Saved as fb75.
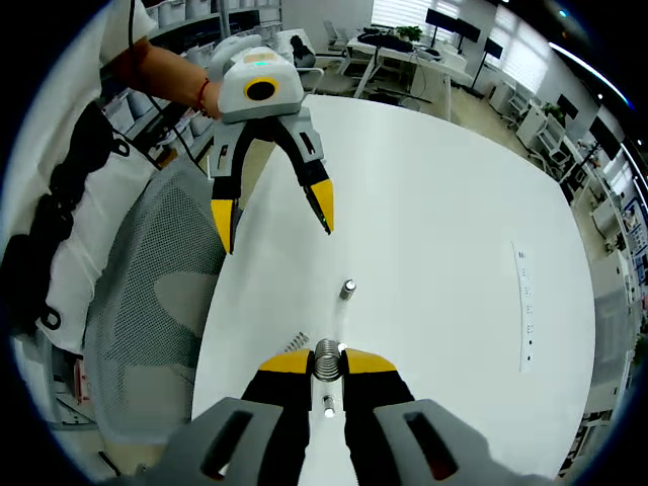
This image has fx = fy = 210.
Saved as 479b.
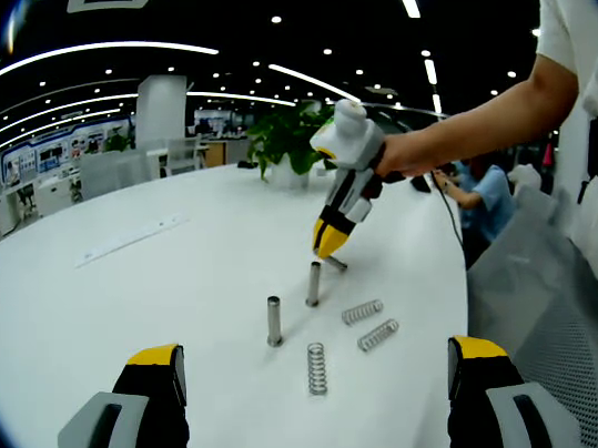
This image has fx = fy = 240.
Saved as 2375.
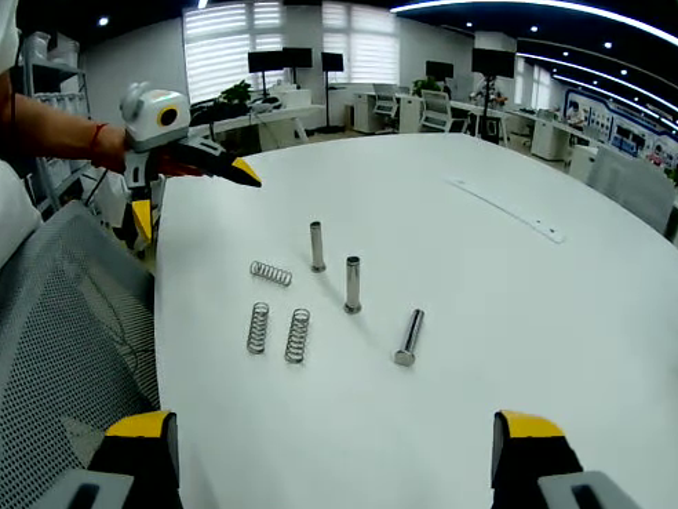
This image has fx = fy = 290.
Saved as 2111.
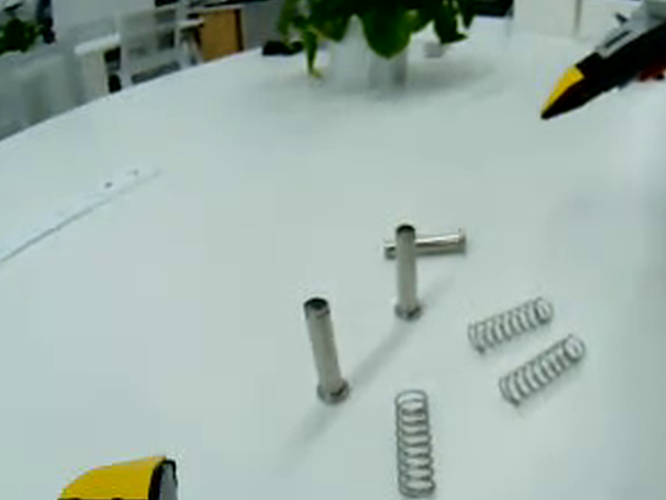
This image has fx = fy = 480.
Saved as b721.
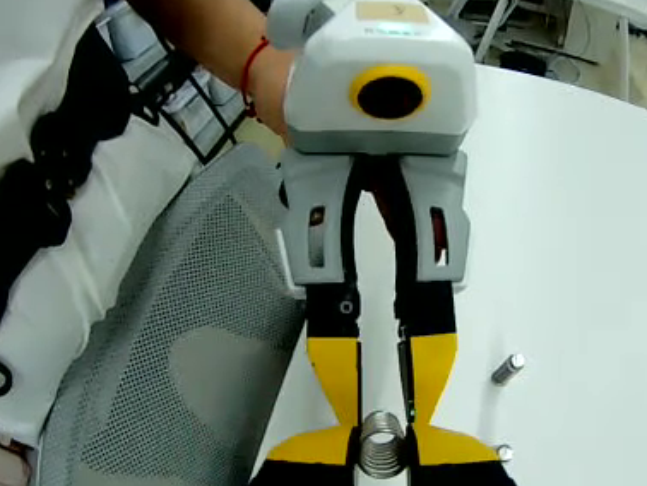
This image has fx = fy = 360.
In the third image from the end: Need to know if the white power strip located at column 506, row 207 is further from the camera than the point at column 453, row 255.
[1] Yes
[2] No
1
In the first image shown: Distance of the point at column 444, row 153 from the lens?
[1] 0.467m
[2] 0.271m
1
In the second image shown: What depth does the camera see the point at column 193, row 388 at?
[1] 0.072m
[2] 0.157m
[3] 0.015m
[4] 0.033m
2
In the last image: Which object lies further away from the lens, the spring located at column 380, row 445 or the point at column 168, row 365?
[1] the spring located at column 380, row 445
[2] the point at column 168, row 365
2
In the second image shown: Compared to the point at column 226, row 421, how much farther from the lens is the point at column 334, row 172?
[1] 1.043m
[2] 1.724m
1
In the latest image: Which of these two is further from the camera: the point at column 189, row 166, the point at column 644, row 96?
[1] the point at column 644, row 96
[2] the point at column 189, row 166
1
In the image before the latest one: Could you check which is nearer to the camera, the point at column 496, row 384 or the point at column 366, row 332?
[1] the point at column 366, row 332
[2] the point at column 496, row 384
2
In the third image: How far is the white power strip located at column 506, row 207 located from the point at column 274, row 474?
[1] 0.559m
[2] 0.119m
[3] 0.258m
1
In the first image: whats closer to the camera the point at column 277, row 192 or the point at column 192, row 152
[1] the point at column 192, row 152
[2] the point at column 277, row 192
2
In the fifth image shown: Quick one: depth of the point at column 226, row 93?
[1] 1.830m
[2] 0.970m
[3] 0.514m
1
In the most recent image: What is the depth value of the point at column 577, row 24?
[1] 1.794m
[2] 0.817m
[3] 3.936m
1
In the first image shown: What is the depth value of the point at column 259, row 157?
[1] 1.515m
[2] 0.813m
1
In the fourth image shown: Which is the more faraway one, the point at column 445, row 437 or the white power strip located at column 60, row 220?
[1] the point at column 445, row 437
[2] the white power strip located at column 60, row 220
2
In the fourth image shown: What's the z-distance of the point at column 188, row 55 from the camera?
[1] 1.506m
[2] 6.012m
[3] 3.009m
3
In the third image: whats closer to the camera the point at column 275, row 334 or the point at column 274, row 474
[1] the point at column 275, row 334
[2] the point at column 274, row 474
2
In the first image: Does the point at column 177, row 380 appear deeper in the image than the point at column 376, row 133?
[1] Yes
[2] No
2
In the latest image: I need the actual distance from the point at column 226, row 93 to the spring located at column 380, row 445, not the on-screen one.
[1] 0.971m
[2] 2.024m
2
